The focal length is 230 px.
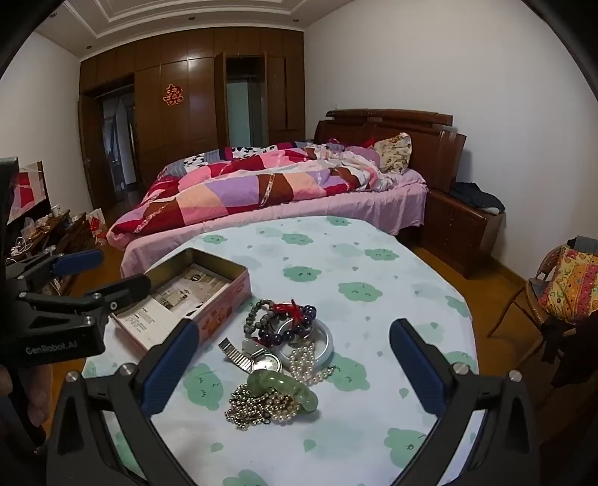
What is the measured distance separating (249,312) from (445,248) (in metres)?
1.53

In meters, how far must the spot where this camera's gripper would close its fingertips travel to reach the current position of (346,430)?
0.14

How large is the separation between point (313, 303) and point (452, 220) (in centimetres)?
141.0

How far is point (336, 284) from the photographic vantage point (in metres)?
0.37

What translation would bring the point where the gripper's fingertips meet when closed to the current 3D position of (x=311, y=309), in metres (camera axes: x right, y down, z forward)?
(0.022, 0.030, 0.144)

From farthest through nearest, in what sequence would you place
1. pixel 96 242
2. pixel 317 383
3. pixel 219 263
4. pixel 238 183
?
pixel 96 242 > pixel 238 183 > pixel 219 263 > pixel 317 383

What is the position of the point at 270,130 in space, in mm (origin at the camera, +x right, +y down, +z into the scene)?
(-324, -1870, 3065)

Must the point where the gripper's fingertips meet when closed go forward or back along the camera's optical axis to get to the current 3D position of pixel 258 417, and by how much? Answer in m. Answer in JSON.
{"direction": "forward", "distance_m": 0.053}

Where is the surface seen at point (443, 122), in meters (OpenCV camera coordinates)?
(1.151, -1.008, 1.243)

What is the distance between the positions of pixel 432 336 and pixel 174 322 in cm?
35.8

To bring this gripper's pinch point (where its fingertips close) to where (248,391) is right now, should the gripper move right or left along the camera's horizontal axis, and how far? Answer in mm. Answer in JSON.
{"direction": "left", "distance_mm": 46}

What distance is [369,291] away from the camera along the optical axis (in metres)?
0.34

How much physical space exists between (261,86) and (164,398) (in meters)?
3.80

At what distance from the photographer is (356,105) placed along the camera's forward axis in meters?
2.19

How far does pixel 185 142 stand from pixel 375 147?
2536mm

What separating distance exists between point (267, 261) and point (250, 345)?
7.70 inches

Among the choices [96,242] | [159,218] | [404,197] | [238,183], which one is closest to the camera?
[159,218]

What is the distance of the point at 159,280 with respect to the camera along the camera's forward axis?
34.7cm

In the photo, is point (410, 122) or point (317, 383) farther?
point (410, 122)

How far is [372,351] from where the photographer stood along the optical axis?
251 millimetres

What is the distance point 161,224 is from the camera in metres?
0.88

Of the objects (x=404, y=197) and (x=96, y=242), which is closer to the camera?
(x=404, y=197)

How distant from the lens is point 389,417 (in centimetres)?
17.0

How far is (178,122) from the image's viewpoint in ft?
8.26

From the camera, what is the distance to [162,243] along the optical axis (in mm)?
864

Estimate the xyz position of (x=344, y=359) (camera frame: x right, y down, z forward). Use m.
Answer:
(0.062, 0.124, 0.246)

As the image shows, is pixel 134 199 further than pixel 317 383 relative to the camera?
Yes
